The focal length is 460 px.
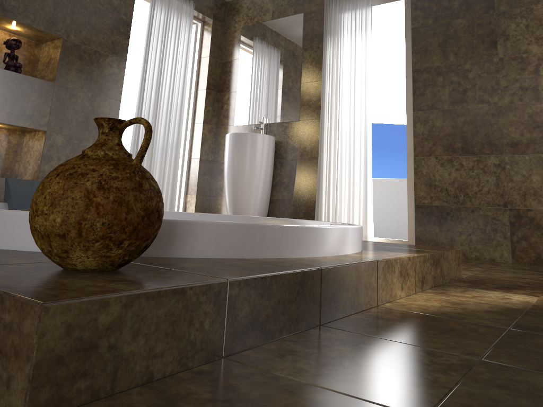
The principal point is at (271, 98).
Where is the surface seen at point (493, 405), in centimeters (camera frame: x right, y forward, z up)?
(30, 63, -42)

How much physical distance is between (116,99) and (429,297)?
300cm

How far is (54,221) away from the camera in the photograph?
0.73m

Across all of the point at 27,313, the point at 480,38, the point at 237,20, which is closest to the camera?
the point at 27,313

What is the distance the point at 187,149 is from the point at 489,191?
9.11 feet

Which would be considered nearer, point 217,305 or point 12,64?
point 217,305

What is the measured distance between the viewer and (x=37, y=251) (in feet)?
3.37

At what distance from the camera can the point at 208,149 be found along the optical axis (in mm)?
4669

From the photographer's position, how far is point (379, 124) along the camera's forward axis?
1840 centimetres

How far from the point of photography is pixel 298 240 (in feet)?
4.13

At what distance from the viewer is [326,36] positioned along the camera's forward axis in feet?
13.8

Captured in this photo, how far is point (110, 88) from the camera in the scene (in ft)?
12.4

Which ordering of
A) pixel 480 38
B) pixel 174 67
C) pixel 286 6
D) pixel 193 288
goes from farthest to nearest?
pixel 286 6 → pixel 174 67 → pixel 480 38 → pixel 193 288

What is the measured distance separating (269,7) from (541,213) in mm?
3030

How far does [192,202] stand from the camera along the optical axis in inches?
176

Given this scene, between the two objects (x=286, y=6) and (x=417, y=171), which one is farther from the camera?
(x=286, y=6)

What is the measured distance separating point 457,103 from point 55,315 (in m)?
3.35

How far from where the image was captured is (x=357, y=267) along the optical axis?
1.21m

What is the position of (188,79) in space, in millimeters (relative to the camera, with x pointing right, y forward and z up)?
(-876, 4835, 200)

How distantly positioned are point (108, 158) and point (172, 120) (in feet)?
11.6

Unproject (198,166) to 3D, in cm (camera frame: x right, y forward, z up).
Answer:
(-73, 454, -68)

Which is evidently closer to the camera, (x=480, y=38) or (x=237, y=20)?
(x=480, y=38)

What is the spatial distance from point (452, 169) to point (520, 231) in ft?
1.91
